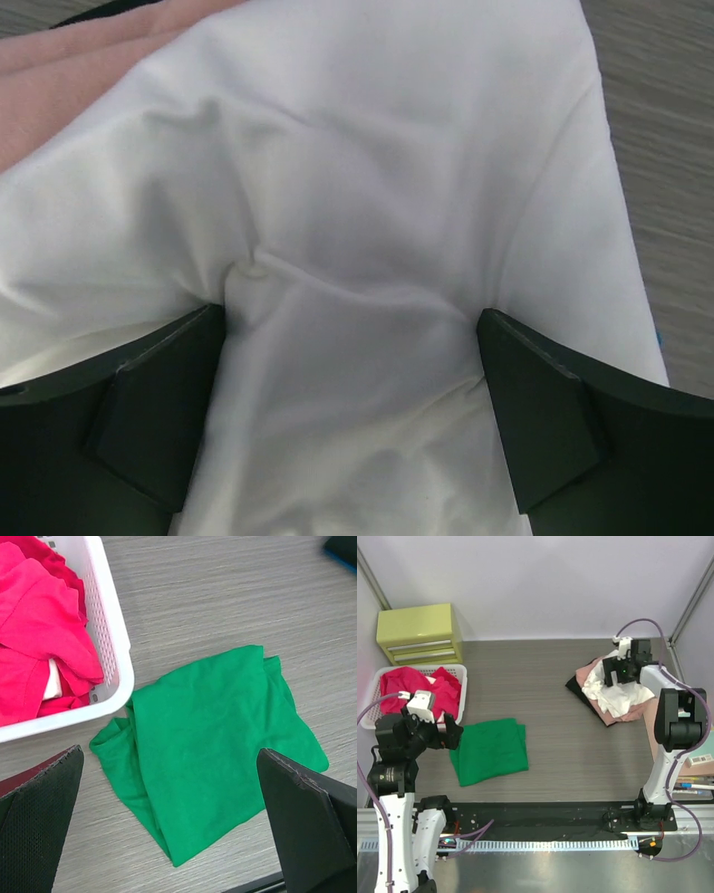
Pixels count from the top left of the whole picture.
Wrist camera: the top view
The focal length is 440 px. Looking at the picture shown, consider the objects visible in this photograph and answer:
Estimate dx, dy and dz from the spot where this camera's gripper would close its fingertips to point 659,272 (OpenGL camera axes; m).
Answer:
(0.144, 0.015, -0.053)

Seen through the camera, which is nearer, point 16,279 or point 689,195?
point 16,279

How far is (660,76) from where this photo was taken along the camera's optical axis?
0.198 metres

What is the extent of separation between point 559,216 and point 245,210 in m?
0.095

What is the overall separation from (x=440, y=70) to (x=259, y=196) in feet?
0.228

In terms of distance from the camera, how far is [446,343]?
13.2 cm

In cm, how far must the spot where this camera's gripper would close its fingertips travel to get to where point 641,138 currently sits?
16.2

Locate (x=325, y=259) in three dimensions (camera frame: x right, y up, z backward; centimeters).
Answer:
(-1.0, 0.3, -12.9)

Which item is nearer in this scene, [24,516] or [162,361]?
[24,516]

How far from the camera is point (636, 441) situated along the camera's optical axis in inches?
2.59

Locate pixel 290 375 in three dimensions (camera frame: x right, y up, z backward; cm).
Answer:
(-1.9, -3.1, -12.5)

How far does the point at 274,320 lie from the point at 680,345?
19.8 centimetres

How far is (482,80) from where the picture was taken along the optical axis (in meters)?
0.139

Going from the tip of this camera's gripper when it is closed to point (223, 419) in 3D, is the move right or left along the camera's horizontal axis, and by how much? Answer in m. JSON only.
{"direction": "left", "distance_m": 0.035}

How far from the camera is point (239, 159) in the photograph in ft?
0.413

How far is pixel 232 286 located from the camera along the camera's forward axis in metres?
0.128

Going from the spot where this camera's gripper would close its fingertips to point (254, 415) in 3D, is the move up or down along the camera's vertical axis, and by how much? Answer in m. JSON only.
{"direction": "down", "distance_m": 0.023}

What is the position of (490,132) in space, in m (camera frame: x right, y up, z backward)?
(0.042, 0.043, -0.138)

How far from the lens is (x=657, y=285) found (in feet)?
0.667

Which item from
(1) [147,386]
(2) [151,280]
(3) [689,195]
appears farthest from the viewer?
(3) [689,195]

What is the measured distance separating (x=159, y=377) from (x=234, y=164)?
0.062 m

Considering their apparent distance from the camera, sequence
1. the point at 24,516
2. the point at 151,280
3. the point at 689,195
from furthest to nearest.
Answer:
the point at 689,195 → the point at 151,280 → the point at 24,516

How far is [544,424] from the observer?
0.098 m

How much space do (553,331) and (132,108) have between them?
135mm

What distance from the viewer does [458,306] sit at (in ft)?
0.443

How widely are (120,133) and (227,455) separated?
9.2 centimetres

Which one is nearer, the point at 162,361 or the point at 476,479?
the point at 162,361
